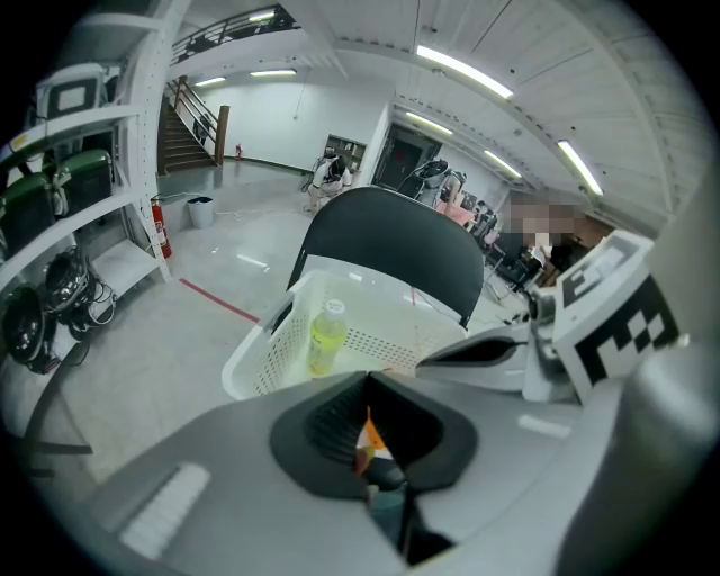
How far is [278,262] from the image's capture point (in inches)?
50.19

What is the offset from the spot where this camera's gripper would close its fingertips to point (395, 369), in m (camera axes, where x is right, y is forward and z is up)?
(0.072, 0.324, -0.172)

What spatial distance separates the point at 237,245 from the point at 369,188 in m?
1.461

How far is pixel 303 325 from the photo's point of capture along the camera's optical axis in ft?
1.128

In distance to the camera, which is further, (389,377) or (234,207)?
(234,207)

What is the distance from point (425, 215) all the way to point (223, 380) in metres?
0.440

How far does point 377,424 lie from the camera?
9.1cm

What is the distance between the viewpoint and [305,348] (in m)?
0.390

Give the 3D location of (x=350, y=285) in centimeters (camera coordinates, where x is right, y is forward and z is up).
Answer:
(-3.0, 32.6, 0.5)

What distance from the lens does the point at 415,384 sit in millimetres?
81

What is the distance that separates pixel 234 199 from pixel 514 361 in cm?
261.9

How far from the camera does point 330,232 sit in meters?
0.357

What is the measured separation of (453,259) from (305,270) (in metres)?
0.346

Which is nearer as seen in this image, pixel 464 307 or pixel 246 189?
pixel 464 307

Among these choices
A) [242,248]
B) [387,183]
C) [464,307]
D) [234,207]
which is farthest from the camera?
[387,183]

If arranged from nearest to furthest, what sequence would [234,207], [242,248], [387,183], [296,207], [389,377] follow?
[389,377], [242,248], [234,207], [296,207], [387,183]

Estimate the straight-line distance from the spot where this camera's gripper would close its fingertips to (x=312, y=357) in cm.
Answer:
24.7

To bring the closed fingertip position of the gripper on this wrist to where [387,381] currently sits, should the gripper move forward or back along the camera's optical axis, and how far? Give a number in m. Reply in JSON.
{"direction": "back", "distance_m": 0.023}

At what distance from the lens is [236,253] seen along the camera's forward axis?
1.180m

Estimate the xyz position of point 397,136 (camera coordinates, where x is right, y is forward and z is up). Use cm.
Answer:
(103.5, 444.5, 498.8)

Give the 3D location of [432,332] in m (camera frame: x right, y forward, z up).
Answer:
(0.144, 0.348, -0.098)

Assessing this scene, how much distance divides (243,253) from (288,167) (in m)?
3.454

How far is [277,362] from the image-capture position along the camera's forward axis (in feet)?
0.857

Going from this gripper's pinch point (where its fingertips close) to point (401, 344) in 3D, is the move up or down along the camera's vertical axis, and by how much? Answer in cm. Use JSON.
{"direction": "down", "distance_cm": 8.3}

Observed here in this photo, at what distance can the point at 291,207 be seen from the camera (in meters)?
2.239

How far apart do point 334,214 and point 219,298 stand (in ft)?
3.243

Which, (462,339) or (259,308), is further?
(259,308)
